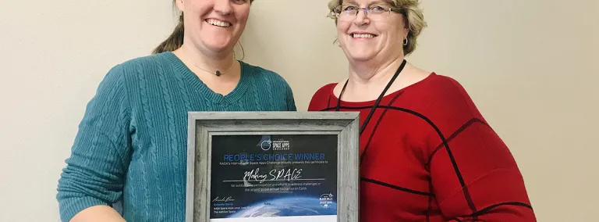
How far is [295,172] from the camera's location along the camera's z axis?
1.00 m

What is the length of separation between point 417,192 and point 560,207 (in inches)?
48.1

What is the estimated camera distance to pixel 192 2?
1168mm

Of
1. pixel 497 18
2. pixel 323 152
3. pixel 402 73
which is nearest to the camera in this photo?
pixel 323 152

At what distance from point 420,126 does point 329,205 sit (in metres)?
0.30

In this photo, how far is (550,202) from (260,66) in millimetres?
1370

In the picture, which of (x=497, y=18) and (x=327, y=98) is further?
(x=497, y=18)

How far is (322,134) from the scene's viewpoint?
101cm

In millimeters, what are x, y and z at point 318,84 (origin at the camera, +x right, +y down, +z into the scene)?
(70, -99, 1703)

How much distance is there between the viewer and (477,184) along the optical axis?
104 centimetres

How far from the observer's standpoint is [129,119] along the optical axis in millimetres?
1076

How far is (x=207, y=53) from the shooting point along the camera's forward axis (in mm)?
1207

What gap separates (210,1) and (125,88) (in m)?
0.30

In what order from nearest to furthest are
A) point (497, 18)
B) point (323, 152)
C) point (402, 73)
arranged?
point (323, 152), point (402, 73), point (497, 18)

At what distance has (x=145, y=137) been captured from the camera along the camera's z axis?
3.56 ft

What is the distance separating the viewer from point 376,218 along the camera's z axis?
1.14m

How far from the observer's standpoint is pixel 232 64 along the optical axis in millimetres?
1303

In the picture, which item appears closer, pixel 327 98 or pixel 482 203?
pixel 482 203

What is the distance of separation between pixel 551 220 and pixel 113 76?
1841mm

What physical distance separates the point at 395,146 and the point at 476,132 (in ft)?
0.62

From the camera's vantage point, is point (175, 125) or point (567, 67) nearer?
point (175, 125)

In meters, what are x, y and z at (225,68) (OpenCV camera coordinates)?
(-0.20, -0.12, 1.26)

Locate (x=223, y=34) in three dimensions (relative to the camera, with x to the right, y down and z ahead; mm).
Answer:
(-194, -194, 1183)
